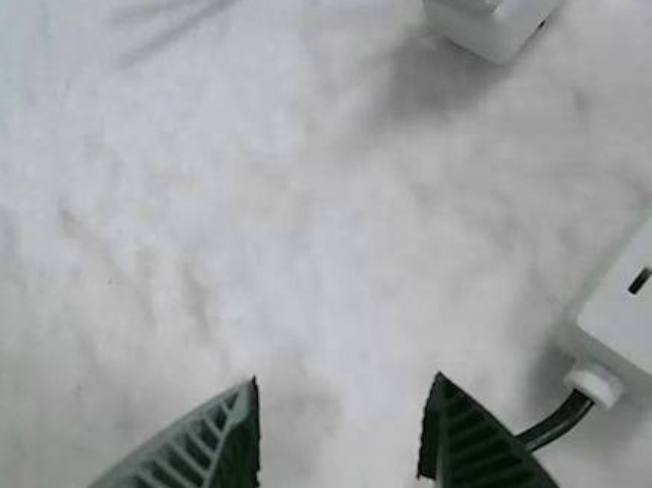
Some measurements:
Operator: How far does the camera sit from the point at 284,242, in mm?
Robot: Maybe 190 millimetres.
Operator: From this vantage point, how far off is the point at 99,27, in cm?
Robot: Maybe 23.2 centimetres.
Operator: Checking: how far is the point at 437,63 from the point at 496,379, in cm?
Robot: Just about 9.3 centimetres.
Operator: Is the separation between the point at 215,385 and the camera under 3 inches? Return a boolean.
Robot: False
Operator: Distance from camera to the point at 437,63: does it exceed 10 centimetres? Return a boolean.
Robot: True
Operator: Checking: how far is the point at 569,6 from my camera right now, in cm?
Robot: 19.8 centimetres or so.
